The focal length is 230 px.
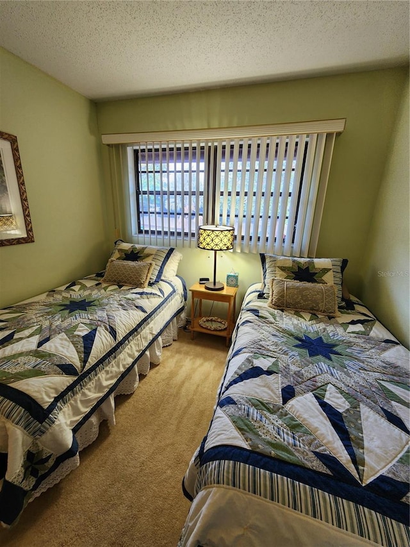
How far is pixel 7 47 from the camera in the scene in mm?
1677

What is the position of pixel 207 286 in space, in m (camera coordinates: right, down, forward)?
(0.03, 0.14, 2.38)

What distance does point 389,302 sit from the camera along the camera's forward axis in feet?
5.74

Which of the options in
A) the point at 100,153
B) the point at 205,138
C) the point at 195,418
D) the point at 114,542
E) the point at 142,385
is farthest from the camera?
the point at 100,153

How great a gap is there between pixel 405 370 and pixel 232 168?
210 centimetres

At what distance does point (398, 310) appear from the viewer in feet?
5.40

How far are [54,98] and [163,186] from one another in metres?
1.21

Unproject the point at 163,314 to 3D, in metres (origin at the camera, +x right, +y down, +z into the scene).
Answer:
(-0.38, 0.38, 2.11)

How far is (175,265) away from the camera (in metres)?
2.53

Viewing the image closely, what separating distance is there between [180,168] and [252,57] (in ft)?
3.60

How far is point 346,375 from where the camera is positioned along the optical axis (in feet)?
3.65

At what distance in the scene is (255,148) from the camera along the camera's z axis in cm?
220

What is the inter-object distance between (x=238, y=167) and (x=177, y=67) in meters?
0.95

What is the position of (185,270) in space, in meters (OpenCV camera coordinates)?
(-0.24, -0.03, 2.78)

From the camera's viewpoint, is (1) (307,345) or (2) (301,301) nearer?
(1) (307,345)

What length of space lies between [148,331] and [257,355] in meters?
0.97

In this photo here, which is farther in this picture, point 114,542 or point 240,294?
point 240,294

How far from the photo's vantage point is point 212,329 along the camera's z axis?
2.43 metres

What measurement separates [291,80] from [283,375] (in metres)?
2.45

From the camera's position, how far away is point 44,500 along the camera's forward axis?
1121mm

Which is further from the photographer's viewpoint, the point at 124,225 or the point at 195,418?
the point at 124,225

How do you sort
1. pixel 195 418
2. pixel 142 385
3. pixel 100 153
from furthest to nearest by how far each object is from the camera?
pixel 100 153, pixel 142 385, pixel 195 418

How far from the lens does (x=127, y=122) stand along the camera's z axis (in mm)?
2523
